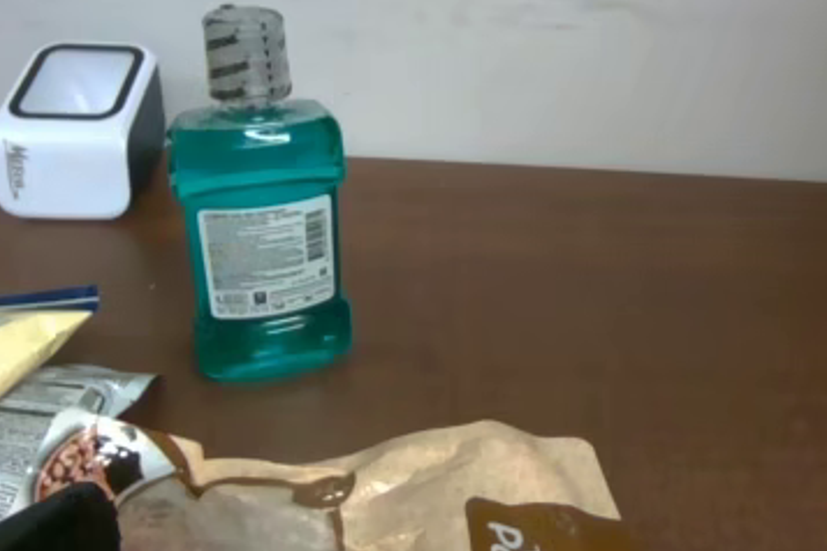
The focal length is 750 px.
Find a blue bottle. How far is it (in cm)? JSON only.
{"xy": [258, 167], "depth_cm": 31.9}
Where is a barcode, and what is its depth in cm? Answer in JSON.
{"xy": [320, 214], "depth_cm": 34.5}
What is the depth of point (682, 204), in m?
0.586
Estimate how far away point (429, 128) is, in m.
0.624
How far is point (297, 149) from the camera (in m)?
0.323
